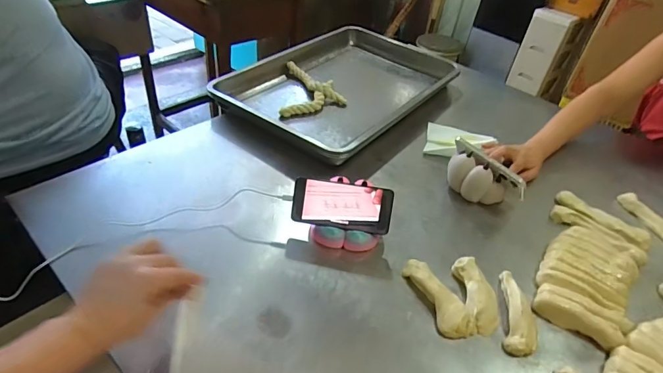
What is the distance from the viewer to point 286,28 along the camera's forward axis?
1394 mm

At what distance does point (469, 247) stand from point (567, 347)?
7.78 inches

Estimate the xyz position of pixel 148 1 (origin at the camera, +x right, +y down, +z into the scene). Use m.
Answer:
(-0.691, -0.699, 1.509)

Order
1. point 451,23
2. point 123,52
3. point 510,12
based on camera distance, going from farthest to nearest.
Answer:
1. point 451,23
2. point 510,12
3. point 123,52

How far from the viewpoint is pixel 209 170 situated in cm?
78.6

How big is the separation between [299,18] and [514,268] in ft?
3.720

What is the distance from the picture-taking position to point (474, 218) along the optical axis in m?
0.803

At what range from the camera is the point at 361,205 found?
656mm

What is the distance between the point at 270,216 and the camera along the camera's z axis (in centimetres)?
69.7

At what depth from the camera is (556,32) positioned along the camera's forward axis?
6.477ft

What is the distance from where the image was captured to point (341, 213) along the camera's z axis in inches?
26.05

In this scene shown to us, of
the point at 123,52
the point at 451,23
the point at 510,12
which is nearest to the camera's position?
the point at 123,52

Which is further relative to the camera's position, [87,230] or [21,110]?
[21,110]

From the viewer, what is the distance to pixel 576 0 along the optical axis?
203.9cm

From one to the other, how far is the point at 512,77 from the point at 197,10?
5.718 feet

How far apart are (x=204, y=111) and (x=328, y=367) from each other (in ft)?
7.306

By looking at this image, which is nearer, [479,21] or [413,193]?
[413,193]

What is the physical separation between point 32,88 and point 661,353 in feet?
4.014

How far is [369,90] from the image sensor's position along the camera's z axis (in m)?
1.205

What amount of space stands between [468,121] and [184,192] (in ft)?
2.836

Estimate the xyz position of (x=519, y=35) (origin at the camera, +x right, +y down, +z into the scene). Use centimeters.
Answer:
(103.2, -83.3, 219.8)

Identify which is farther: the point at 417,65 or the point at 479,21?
the point at 479,21

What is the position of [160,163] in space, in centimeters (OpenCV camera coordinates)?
(-33.8, -4.5, 79.0)
